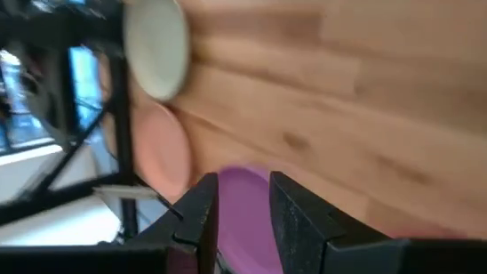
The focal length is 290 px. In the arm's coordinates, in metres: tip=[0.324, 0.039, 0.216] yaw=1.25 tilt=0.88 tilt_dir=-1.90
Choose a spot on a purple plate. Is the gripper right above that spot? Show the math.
Purple plate: pixel (245, 236)
Going straight down, the gripper lands at: (434, 100)
Offset right in the image ≈ -0.199 m
Offset up in the image ≈ -0.261 m
Image right, in the arm's axes = (cos(yaw), sin(yaw)) = (cos(1.25), sin(1.25)) = (0.315, 0.949)
Image up, in the arm's axes = (-sin(yaw), cos(yaw)) = (-0.949, 0.315)
Move = offset right × image right + offset up × image up = -0.199 × (0.315, 0.949) + (-0.261) × (-0.949, 0.315) = (0.185, -0.271) m
Target = tip + move = (0.324, 0.039) + (0.185, -0.271) = (0.509, -0.232) m
Length of the move = √(0.185² + (-0.271)²) = 0.328 m
Lined up (within 0.02 m)? 0.328 ≥ 0.02, so no
